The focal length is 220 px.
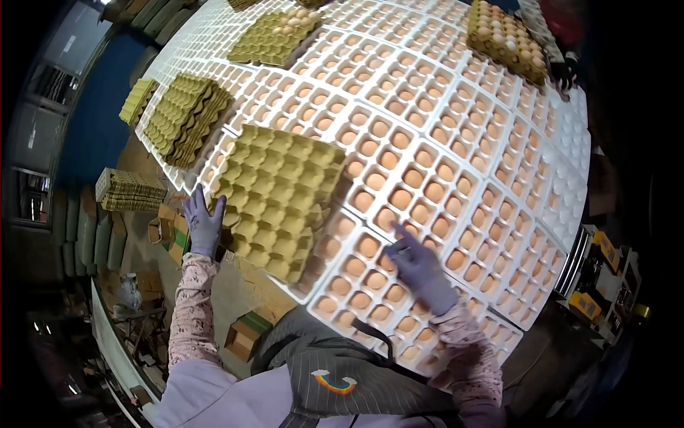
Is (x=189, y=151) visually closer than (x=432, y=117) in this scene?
No

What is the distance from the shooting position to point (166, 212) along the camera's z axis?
127.9 cm

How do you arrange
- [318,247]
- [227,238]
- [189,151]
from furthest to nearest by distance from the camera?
[189,151], [318,247], [227,238]

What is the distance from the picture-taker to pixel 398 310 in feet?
1.40

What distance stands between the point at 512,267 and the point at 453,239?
19.5 centimetres

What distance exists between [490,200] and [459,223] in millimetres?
119

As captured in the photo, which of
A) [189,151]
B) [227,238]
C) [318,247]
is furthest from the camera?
[189,151]

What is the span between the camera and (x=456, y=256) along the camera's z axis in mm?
434

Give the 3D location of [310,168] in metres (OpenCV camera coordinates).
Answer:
(-0.045, -0.086, 0.442)

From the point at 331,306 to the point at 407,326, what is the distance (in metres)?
0.19

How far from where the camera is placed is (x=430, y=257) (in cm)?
30.8

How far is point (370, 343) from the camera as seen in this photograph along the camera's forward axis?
44.4 centimetres

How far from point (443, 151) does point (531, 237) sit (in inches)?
12.79

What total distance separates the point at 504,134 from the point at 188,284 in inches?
31.05

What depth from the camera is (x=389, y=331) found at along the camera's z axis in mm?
433

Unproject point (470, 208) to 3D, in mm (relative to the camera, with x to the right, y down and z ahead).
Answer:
(307, -5, 419)

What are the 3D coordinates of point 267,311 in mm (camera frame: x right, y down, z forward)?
(-470, 729, 1417)

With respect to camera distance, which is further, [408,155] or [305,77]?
[305,77]

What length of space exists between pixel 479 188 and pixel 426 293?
283 mm

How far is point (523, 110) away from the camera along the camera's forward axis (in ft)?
1.33

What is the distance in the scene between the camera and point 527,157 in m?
0.41

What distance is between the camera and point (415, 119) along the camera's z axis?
1.604 feet
